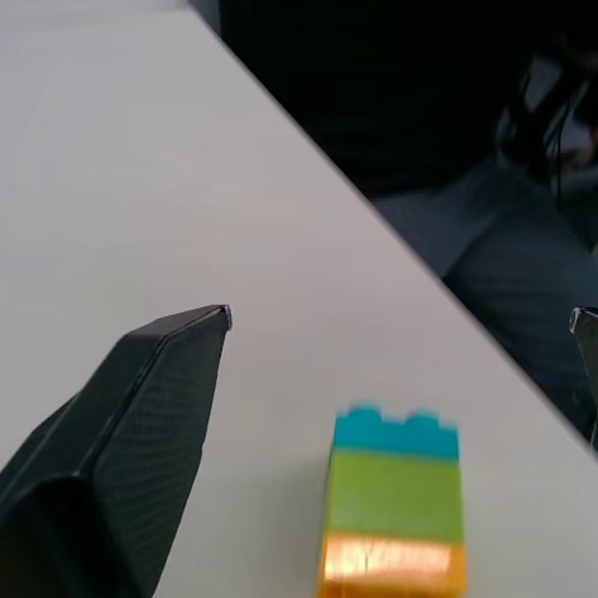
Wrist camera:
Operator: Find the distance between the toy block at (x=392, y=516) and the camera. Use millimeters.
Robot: approximately 111mm
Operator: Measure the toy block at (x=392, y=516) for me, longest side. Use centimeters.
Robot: approximately 3.1cm
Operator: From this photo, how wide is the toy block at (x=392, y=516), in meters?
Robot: approximately 0.017m
